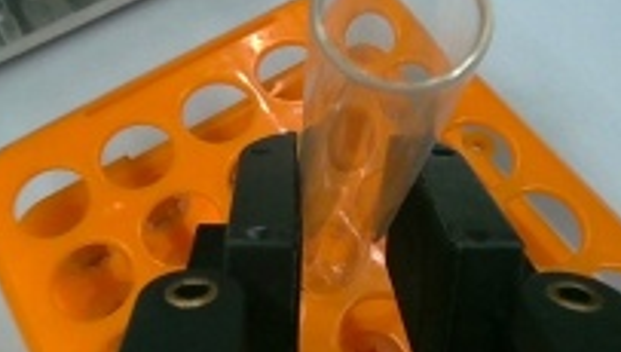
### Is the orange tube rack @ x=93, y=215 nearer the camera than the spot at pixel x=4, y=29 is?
yes

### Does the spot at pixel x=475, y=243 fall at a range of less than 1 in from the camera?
no

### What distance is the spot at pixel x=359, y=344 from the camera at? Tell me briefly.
6 in, roughly.

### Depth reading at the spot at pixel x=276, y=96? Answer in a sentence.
It's about 7 in away.

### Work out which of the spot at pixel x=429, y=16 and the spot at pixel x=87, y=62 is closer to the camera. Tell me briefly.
the spot at pixel x=429, y=16

